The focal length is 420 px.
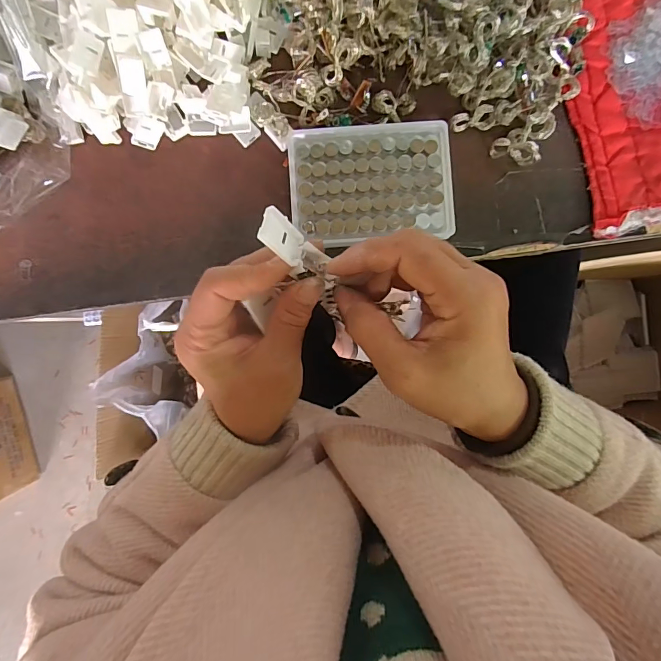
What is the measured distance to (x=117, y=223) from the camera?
0.35 m

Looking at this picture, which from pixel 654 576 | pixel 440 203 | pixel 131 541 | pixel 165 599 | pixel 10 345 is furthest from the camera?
pixel 10 345

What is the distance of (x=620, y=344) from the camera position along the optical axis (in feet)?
3.23

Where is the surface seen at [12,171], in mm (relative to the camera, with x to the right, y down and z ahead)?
(-260, -132, 334)

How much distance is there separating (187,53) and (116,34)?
52mm

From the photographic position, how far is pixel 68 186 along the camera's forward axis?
350 millimetres

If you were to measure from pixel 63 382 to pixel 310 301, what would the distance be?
112.2cm

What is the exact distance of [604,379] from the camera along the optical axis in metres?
1.00

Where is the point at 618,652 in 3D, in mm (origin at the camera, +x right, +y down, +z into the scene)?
(118, 130, 180)

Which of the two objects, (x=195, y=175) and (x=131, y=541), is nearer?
(x=131, y=541)

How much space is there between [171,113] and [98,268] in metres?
0.15

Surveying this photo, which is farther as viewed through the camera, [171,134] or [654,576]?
[171,134]

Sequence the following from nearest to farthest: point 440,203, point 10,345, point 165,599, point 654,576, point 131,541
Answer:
1. point 654,576
2. point 165,599
3. point 131,541
4. point 440,203
5. point 10,345

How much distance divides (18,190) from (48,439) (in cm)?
97.7

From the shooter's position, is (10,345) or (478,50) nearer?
(478,50)

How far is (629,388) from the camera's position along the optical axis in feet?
3.27

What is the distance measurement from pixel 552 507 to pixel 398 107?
31.2 centimetres

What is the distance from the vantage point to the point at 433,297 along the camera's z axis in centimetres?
19.6

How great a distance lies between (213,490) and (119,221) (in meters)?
0.23

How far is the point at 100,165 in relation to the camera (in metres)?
0.35

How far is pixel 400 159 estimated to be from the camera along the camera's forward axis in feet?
1.07

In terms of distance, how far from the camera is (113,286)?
363 millimetres

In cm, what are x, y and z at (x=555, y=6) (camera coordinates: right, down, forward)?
(18.3, -26.4, 31.6)
